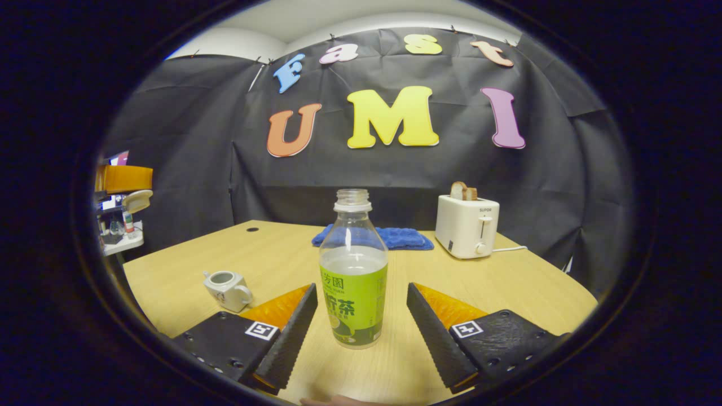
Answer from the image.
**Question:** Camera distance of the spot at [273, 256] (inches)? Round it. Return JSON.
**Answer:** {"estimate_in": 17}

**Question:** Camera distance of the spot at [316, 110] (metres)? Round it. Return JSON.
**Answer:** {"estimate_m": 0.76}

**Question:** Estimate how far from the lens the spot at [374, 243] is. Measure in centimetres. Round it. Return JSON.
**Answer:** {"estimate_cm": 15}

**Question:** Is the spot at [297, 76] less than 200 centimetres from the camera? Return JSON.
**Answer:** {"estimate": true}

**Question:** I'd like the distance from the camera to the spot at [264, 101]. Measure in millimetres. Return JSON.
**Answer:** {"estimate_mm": 889}

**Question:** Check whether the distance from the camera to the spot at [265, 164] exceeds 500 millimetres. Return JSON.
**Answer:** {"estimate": true}

